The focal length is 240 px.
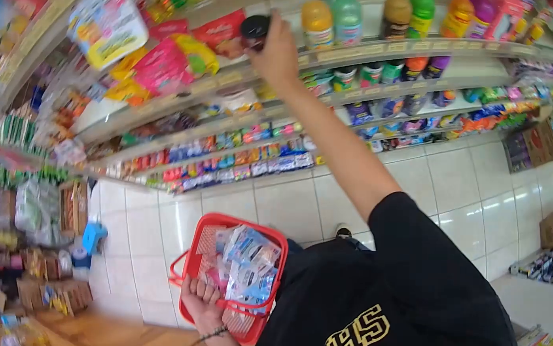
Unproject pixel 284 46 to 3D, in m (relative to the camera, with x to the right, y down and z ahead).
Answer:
(0.016, -0.238, 0.414)

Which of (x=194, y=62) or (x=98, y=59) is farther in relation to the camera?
(x=194, y=62)

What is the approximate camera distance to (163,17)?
0.849m

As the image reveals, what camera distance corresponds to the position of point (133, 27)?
0.642 ft

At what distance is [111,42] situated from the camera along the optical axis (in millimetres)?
202

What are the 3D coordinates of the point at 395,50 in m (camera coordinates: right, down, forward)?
(0.282, -0.290, 0.470)

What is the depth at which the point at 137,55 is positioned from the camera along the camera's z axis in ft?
1.617

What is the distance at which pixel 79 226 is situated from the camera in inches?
79.72

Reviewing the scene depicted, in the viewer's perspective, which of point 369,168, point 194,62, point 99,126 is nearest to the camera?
point 369,168

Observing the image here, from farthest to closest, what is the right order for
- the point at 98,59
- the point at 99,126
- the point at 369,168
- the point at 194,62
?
the point at 99,126 > the point at 194,62 > the point at 369,168 > the point at 98,59

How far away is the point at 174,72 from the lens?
477mm

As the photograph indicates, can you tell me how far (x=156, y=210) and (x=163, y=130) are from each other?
1.435 metres

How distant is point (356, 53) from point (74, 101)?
93.8 cm

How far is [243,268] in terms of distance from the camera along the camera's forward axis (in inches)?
27.65

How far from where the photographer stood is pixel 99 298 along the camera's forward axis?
194.6cm

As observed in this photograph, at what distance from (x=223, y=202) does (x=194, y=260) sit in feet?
3.404

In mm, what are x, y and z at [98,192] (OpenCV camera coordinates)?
(-2008, 216, 2190)

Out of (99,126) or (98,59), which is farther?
(99,126)

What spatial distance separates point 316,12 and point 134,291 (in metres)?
2.484

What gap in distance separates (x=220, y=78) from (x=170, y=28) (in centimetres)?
21.7

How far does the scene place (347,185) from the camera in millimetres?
386

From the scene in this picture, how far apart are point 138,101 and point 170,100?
0.321 ft

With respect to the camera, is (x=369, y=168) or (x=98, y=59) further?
(x=369, y=168)
